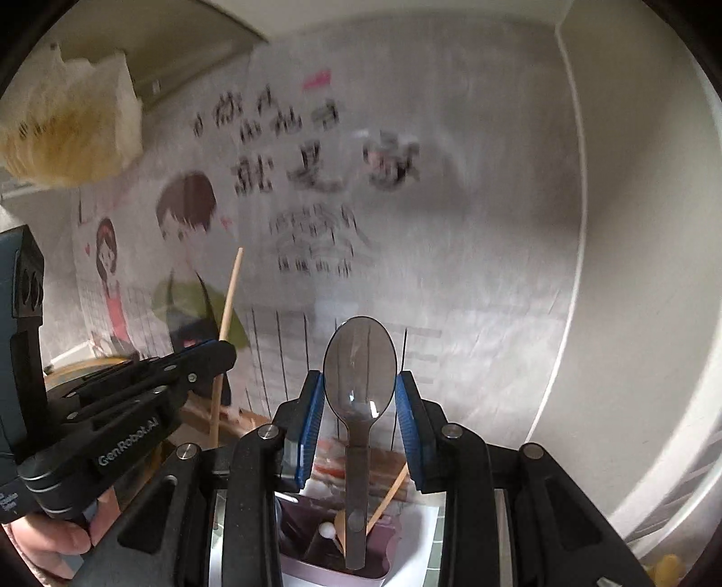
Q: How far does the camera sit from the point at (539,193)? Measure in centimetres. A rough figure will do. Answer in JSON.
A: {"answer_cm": 21}
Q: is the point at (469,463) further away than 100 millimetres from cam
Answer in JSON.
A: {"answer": false}
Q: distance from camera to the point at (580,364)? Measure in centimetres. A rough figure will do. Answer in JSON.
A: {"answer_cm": 20}
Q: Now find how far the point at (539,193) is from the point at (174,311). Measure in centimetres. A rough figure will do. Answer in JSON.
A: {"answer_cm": 57}
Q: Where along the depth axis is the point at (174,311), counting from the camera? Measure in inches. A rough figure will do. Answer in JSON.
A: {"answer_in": 17}
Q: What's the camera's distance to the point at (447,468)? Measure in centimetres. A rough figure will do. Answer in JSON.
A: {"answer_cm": 7}
